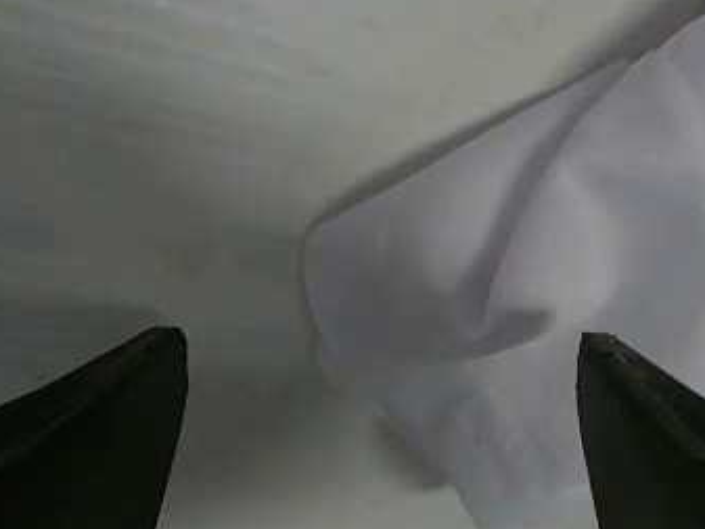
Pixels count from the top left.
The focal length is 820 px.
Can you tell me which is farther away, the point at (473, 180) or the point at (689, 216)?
the point at (689, 216)
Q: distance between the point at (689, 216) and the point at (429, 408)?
77 millimeters
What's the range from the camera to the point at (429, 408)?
192 millimeters
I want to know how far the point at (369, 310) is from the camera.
172 millimeters
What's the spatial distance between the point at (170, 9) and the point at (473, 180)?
69 millimeters
